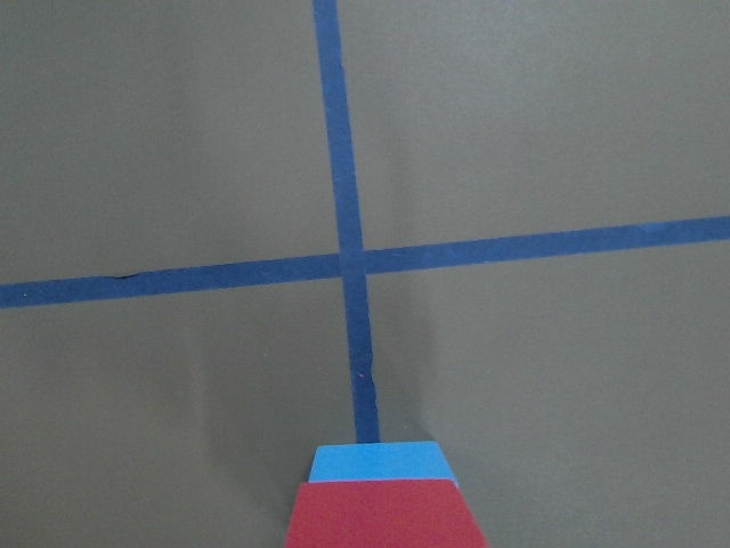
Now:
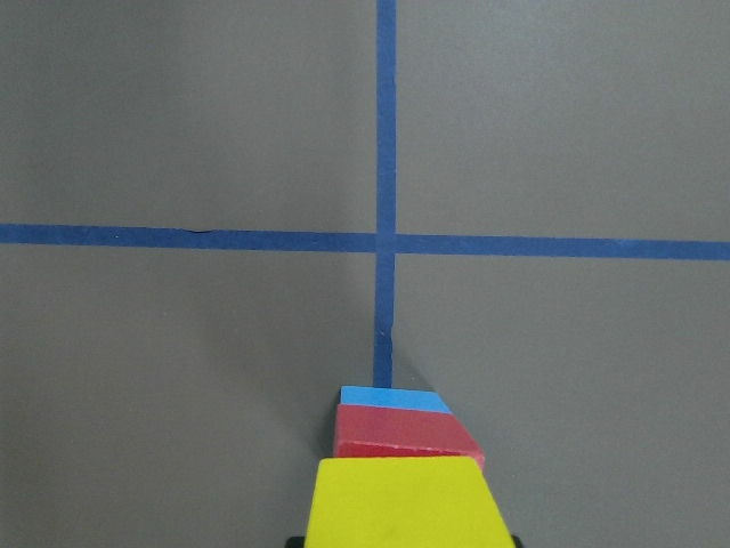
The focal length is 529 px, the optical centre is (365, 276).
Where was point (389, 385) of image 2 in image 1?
[376, 438]
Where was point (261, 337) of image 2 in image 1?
[213, 397]
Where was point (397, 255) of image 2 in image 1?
[368, 276]
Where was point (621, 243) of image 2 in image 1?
[646, 229]
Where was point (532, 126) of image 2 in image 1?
[516, 98]
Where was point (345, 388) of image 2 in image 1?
[320, 450]
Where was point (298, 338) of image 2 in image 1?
[258, 393]
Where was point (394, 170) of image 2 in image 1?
[352, 173]
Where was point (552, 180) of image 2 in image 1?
[550, 162]
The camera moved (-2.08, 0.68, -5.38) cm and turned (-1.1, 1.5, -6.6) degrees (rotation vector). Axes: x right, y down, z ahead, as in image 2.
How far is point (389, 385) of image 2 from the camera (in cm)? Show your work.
In image 1: (376, 438)
Lens distortion: small
Corrected for the turn = (376, 438) rotated by (1.1, -1.5, 6.6) degrees = (344, 426)
Shift in x = 344 - 389 = -45 px
Pixels from centre = 344 - 365 = -21 px
Depth = (focal length × move right - pixels from centre × move ahead) / shift = (529 × (-2.08) - (-21) × (-5.38)) / (-45) = (-1100.32 - 112.98) / (-45) = -1213.3 / (-45) = 27.0 cm
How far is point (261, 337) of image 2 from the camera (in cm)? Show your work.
In image 1: (213, 397)
Lens distortion: small
Corrected for the turn = (213, 397) rotated by (1.1, -1.5, 6.6) degrees = (186, 368)
Shift in x = 186 - 261 = -75 px
Pixels from centre = 186 - 365 = -179 px
Depth = (focal length × move right - pixels from centre × move ahead) / shift = (529 × (-2.08) - (-179) × (-5.38)) / (-75) = (-1100.32 - 963.02) / (-75) = -2063.34 / (-75) = 27.5 cm
